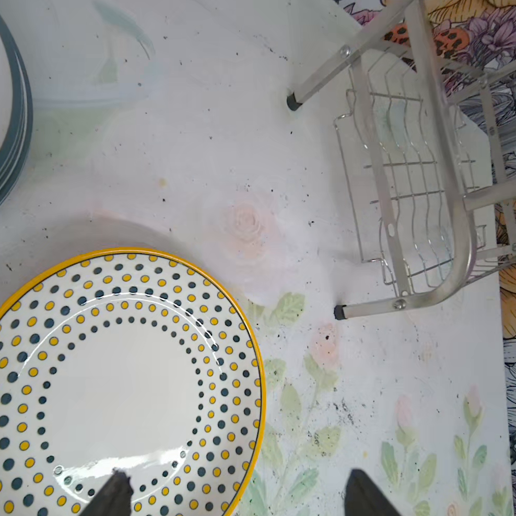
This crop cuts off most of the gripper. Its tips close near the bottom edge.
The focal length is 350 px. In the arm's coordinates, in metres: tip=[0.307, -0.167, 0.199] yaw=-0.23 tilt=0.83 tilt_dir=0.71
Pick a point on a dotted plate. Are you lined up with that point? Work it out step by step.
Dotted plate: at (112, 373)
Going straight down, the gripper lands at: (92, 413)
Gap right in the image ≈ 0.012 m
Gap up in the image ≈ 0.025 m
Image right, in the arm's axes = (cos(yaw), sin(yaw)) = (cos(-0.23), sin(-0.23)) = (0.974, -0.228)
Image up, in the arm's axes = (-sin(yaw), cos(yaw)) = (0.228, 0.974)
Move = gap right · image right + gap up · image up = 0.012 · (0.974, -0.228) + 0.025 · (0.228, 0.974) = (0.017, 0.022) m
Goal = tip + move = (0.307, -0.167) + (0.017, 0.022) = (0.324, -0.145) m
Length of the move = √(0.017² + 0.022²) = 0.028 m
Lined up (within 0.02 m)? 0.028 ≥ 0.02, so no
